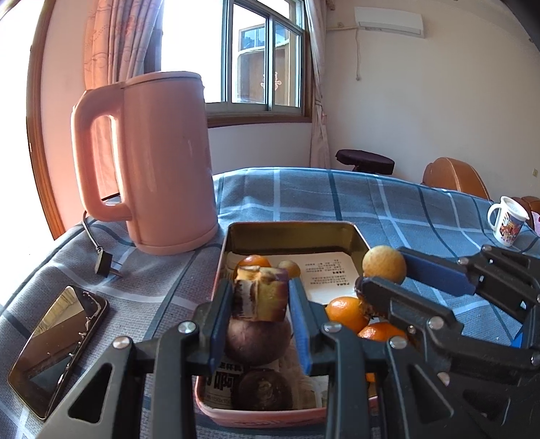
> Any idea how far the point at <255, 93> is from the point at <436, 229> (inches)? Format: JSON
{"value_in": 64.7}
> I'm wondering how far the point at <141, 120> is from the point at <285, 332>. I need it in inches. Format: JSON
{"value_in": 9.8}
> Estimate how far from the lens the point at <285, 332> is. I need it in inches. Format: JSON
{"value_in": 5.1}
> Determine the additional camera distance of the point at <255, 93> over the point at <141, 120>. I need it in inches. Format: JSON
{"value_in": 53.6}
> Can you estimate how far the point at <266, 233> is from the point at <414, 146> (inches)? Format: JSON
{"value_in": 97.3}
